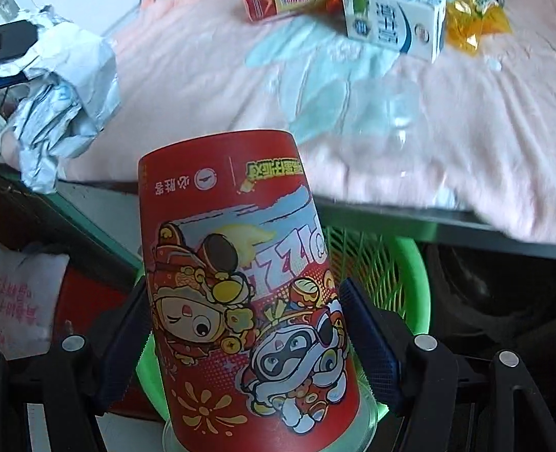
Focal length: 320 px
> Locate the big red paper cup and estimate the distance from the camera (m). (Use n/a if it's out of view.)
(242,291), 0.081 m
